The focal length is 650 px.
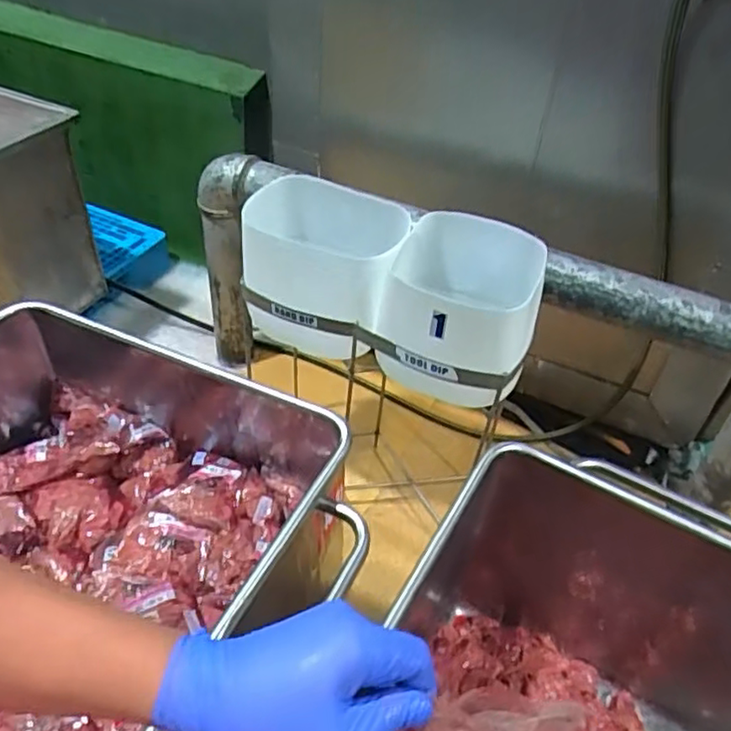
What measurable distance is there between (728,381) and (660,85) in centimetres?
72.3

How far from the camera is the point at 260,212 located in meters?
1.191

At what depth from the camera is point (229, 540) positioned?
100.4 cm

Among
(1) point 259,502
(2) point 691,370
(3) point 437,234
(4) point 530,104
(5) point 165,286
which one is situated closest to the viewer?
(1) point 259,502

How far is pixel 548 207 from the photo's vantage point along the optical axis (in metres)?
1.729

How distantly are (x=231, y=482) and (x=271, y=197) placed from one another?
1.649 feet

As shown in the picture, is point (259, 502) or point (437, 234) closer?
point (259, 502)

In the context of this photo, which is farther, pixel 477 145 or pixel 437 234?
pixel 477 145

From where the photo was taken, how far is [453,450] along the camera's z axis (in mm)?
1701

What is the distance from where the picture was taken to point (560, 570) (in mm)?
1133

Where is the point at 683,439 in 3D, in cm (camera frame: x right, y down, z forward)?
(85.2, 19.9, 174.5)

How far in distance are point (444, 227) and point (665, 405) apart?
87.4 centimetres

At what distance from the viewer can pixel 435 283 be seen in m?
1.272

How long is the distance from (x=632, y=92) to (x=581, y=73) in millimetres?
127

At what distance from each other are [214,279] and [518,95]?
2.896ft

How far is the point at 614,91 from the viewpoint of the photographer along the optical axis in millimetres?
1347

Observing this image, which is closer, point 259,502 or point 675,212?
point 259,502

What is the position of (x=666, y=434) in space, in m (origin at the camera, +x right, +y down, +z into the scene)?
(0.806, 0.186, 1.744)

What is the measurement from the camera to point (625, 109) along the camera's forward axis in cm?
139.0

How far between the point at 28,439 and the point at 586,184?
1386 millimetres

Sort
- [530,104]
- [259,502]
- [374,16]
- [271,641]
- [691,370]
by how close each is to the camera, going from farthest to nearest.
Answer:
[691,370]
[530,104]
[259,502]
[374,16]
[271,641]

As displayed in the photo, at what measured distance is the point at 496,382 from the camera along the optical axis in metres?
1.189

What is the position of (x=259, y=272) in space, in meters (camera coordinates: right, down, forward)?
(-0.209, -0.182, 1.278)
